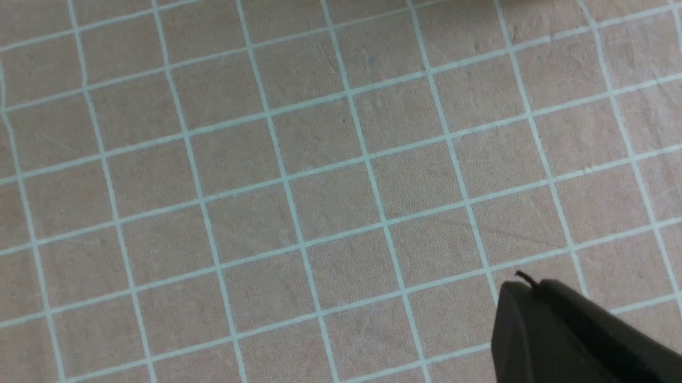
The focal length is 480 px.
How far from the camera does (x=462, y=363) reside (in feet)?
0.880

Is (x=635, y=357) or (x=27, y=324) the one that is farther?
(x=27, y=324)

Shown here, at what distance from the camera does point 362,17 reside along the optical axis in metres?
0.288

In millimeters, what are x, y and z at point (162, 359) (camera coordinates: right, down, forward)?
(-101, 90, 268)

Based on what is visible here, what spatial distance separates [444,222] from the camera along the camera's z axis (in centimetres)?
27.6

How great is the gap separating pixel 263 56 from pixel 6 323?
21.0cm

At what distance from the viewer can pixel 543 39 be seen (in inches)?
11.32

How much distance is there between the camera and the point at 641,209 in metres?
0.277

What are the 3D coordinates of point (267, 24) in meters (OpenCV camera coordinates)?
(-0.046, -0.104, 0.287)

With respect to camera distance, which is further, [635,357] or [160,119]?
[160,119]

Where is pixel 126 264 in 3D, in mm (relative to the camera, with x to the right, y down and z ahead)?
(-124, 38, 274)

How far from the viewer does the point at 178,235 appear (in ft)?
0.903

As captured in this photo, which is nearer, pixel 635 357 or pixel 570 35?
pixel 635 357

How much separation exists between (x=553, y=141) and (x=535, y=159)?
0.59 inches

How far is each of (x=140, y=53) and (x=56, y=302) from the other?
0.151 meters

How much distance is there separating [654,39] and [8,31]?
1.269 ft

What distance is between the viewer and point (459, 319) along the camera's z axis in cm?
27.1

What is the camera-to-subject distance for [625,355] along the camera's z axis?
86mm

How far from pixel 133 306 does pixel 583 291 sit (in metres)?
0.253

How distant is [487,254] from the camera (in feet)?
0.900

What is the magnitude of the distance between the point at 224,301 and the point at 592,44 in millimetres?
263
